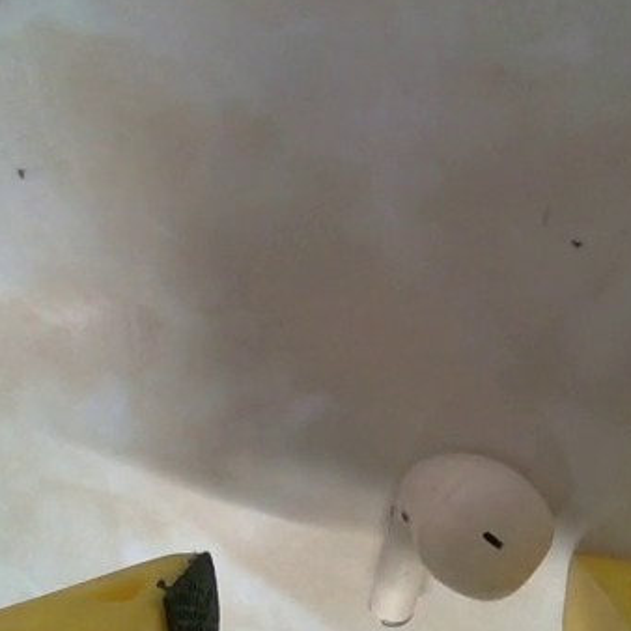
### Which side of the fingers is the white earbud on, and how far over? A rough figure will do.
1cm to the right

